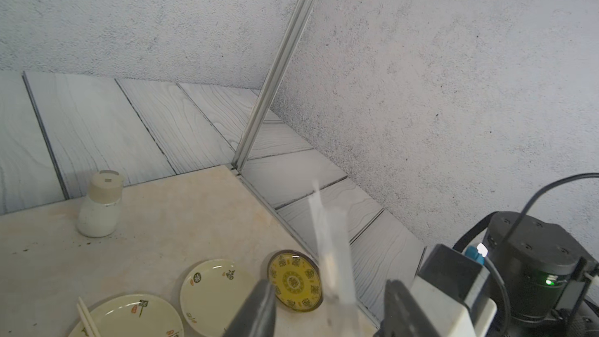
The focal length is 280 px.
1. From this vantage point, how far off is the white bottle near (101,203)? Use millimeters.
I'd say 485 mm.
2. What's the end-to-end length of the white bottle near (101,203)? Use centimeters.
I'd guess 11.8 cm.
